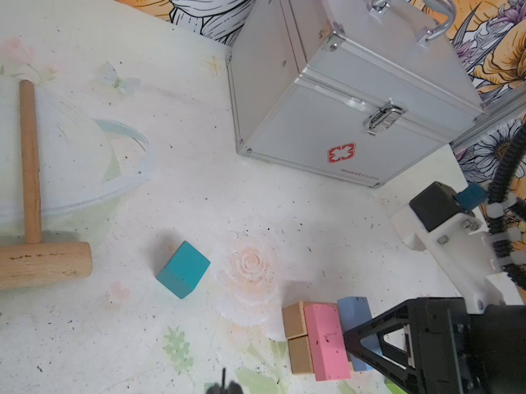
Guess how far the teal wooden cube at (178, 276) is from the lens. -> About 25.5 cm.
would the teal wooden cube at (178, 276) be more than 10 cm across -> No.
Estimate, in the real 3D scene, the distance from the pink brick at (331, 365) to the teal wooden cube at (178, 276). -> About 14.8 cm.
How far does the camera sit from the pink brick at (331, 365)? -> About 26.8 cm.
